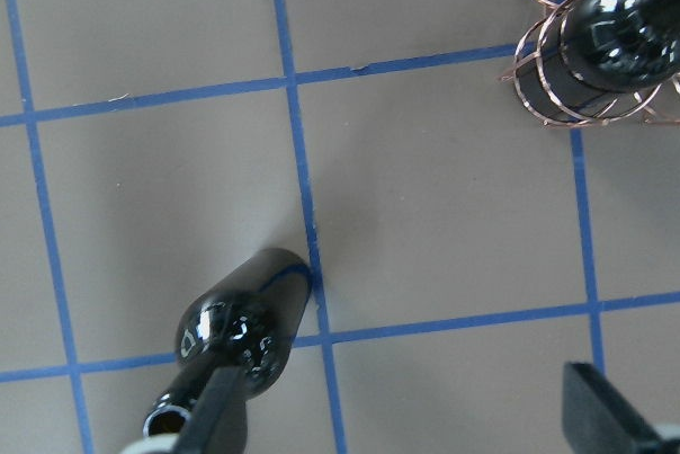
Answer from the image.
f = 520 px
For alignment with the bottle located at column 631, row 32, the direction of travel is right.
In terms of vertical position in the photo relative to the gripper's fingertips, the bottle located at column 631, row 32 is further up.
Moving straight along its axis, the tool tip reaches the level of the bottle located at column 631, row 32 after 0.131 m.
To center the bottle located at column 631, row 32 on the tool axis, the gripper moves 0.132 m right and 0.129 m up.
